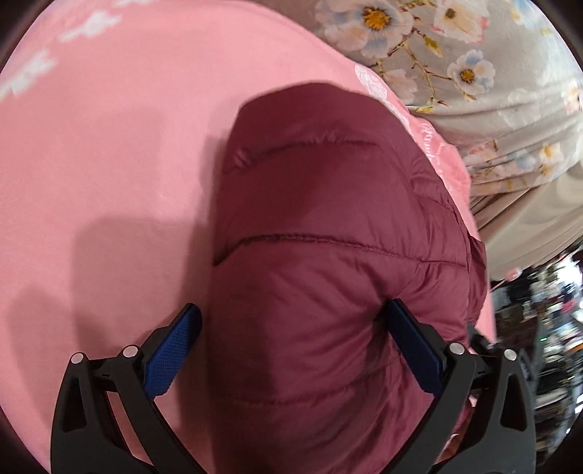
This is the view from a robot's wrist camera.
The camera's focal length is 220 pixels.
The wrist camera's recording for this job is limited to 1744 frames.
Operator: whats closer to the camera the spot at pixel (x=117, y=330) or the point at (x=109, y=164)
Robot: The spot at pixel (x=117, y=330)
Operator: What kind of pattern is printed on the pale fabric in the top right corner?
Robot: Floral
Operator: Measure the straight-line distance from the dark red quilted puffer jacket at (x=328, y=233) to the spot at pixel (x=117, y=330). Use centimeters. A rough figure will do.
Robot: 11 cm
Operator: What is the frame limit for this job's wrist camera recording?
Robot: 1744 frames
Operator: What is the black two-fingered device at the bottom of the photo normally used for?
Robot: Gripping objects
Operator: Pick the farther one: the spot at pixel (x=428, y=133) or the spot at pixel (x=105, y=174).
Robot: The spot at pixel (x=428, y=133)
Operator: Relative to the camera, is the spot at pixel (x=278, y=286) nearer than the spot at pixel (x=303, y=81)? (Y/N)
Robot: Y
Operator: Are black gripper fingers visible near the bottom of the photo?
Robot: Yes, they are
